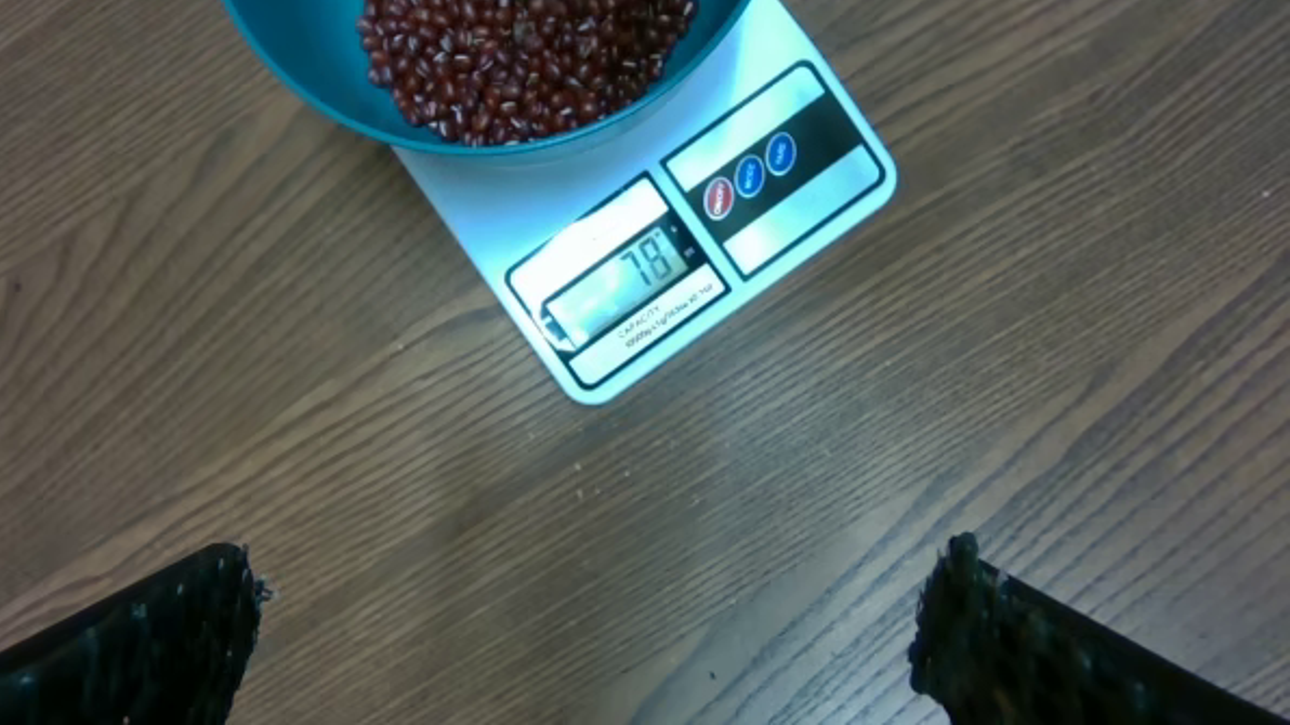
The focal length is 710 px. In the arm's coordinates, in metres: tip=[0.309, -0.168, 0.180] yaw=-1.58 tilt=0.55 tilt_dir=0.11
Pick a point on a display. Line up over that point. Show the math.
Display: at (648, 267)
Where the gripper would land: (631, 462)
Gap right in the image ≈ 0.006 m
Gap up in the image ≈ 0.075 m
Image right, in the arm's axes = (cos(yaw), sin(yaw)) = (cos(-1.58), sin(-1.58)) = (-0.009, -1.000)
Image up, in the arm's axes = (-sin(yaw), cos(yaw)) = (1.000, -0.009)
Move = gap right × image right + gap up × image up = 0.006 × (-0.009, -1.000) + 0.075 × (1.000, -0.009) = (0.075, -0.007) m
Goal = tip + move = (0.309, -0.168) + (0.075, -0.007) = (0.384, -0.175) m
Distance to move = √(0.075² + (-0.007)²) = 0.075 m
Lined up already (within 0.02 m)? 0.075 ≥ 0.02, so no
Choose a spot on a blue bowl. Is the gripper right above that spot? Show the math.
Blue bowl: at (291, 1)
Where the gripper would land: (631, 462)
Gap right in the image ≈ -0.109 m
Gap up in the image ≈ 0.152 m
Image right, in the arm's axes = (cos(yaw), sin(yaw)) = (cos(-1.58), sin(-1.58)) = (-0.009, -1.000)
Image up, in the arm's axes = (-sin(yaw), cos(yaw)) = (1.000, -0.009)
Move = gap right × image right + gap up × image up = -0.109 × (-0.009, -1.000) + 0.152 × (1.000, -0.009) = (0.153, 0.108) m
Goal = tip + move = (0.309, -0.168) + (0.153, 0.108) = (0.462, -0.060) m
Distance to move = √(0.153² + 0.108²) = 0.187 m
Lined up (within 0.02 m)? 0.187 ≥ 0.02, so no
